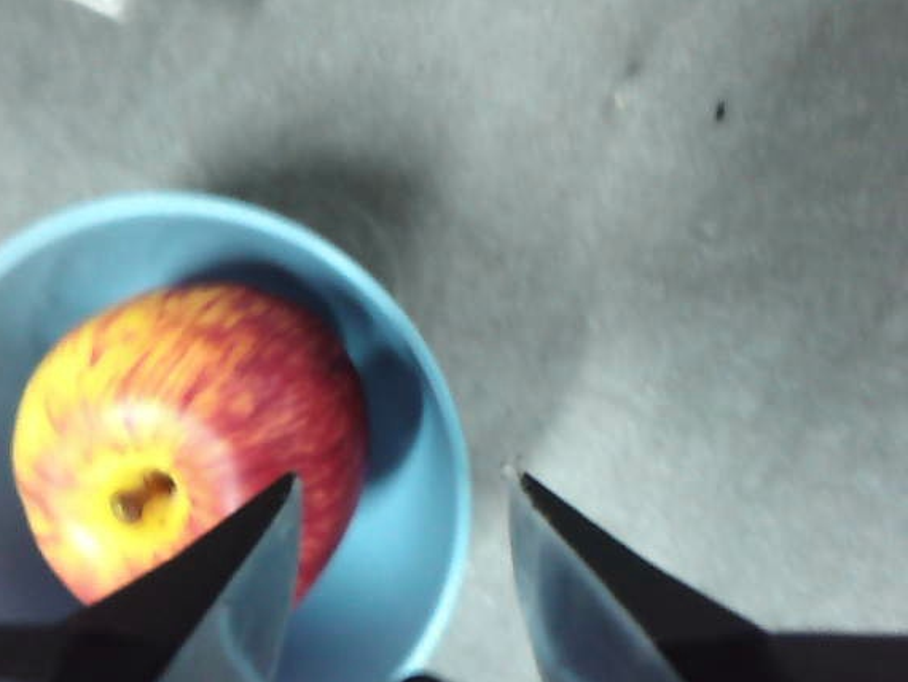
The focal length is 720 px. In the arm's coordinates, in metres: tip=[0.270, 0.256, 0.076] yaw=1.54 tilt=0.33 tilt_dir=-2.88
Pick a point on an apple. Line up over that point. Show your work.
Apple: at (193, 440)
Going straight down, the gripper lands at: (426, 448)
Offset right in the image ≈ -0.042 m
Offset up in the image ≈ 0.008 m
Image right, in the arm's axes = (cos(yaw), sin(yaw)) = (cos(1.54), sin(1.54)) = (0.031, 1.000)
Image up, in the arm's axes = (-sin(yaw), cos(yaw)) = (-1.000, 0.031)
Move = offset right × image right + offset up × image up = -0.042 × (0.031, 1.000) + 0.008 × (-1.000, 0.031) = (-0.009, -0.042) m
Goal = tip + move = (0.270, 0.256) + (-0.009, -0.042) = (0.261, 0.214) m
Length of the move = √((-0.009)² + (-0.042)²) = 0.043 m
Already lined up (within 0.02 m)? 0.043 ≥ 0.02, so no
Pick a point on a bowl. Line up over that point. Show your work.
Bowl: at (438, 434)
Going straight down, the gripper lands at: (426, 448)
Offset right in the image ≈ 0.004 m
Offset up in the image ≈ 0.005 m
Image right, in the arm's axes = (cos(yaw), sin(yaw)) = (cos(1.54), sin(1.54)) = (0.031, 1.000)
Image up, in the arm's axes = (-sin(yaw), cos(yaw)) = (-1.000, 0.031)
Move = offset right × image right + offset up × image up = 0.004 × (0.031, 1.000) + 0.005 × (-1.000, 0.031) = (-0.005, 0.004) m
Goal = tip + move = (0.270, 0.256) + (-0.005, 0.004) = (0.265, 0.260) m
Length of the move = √((-0.005)² + 0.004²) = 0.006 m
Already lined up (within 0.02 m)? 0.006 < 0.02, so yes
